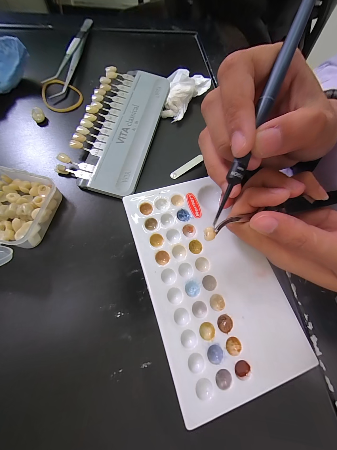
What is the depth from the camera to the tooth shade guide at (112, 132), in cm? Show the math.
Edges: (140, 70), (97, 192)
Real size parallel to the image plane ≈ 12.7 cm
Apparent size = √((140 − 97)² + (192 − 70)²) = 129 px
Focal length ≈ 180 px
Distance from the camera = focal length × real size / apparent size = 180 × 12.7 / 129 = 17.7 cm
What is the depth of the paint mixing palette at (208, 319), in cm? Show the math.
Edges: (189, 180), (249, 401)
Real size parallel to the image plane ≈ 16.8 cm
Apparent size = √((249 − 189)² + (401 − 180)²) = 229 px
Distance from the camera = focal length × real size / apparent size = 180 × 16.8 / 229 = 13.2 cm
